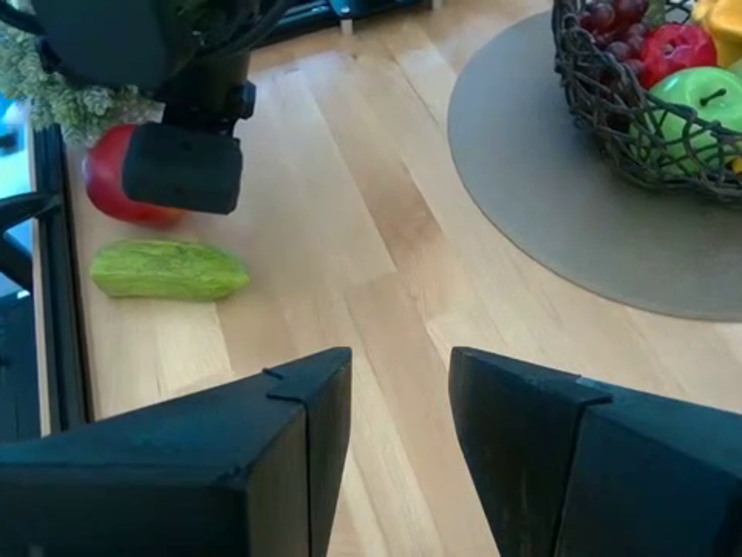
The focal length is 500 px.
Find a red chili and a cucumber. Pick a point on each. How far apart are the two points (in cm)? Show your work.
Red chili: at (680, 47), depth ≈ 38.9 cm
Cucumber: at (164, 269), depth ≈ 37.5 cm
Offset across the image ≈ 43.6 cm
Depth offset = 38.9 - 37.5 = 1.4 cm
Total distance = √(offset across the image² + depth offset²) = √(43.6² + 1.4²) = 43.6 cm
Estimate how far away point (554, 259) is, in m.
0.384
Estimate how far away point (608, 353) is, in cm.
34.6
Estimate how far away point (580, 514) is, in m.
0.060
